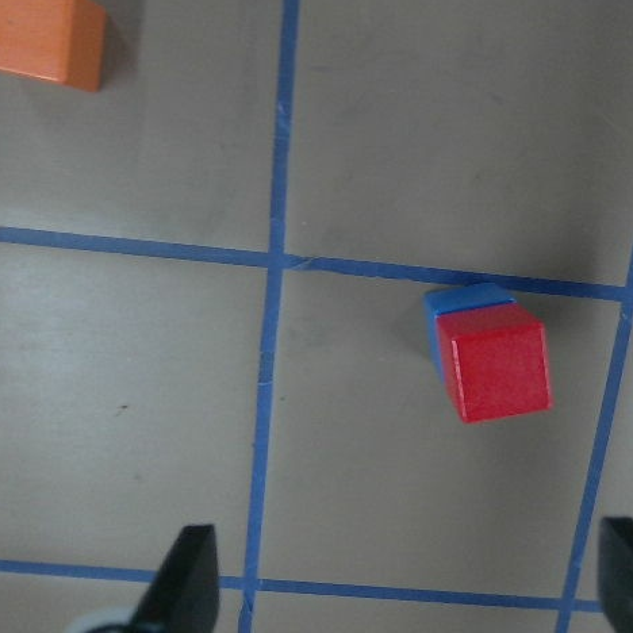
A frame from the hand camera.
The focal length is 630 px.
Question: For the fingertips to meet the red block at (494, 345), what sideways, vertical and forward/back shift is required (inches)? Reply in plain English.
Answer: To get to the red block at (494, 345): 2.3 inches to the right, 0.8 inches up and 6.6 inches forward.

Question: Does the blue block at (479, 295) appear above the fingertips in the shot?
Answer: Yes.

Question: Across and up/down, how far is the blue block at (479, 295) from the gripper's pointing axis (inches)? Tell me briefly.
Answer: Go 2.4 inches to the right and 1.6 inches up.

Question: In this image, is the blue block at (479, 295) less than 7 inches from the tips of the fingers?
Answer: No.

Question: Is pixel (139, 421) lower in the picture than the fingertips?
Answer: No.

